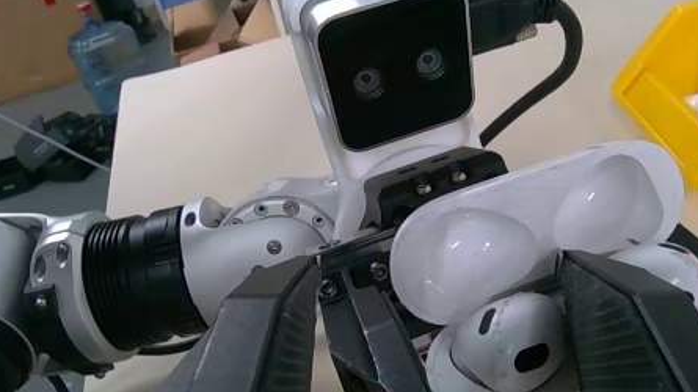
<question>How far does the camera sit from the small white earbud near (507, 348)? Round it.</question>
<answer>The distance between the lens and the small white earbud near (507, 348) is 10 cm.</answer>
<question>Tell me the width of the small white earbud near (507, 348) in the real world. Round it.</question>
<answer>The small white earbud near (507, 348) has a width of 2 cm.</answer>
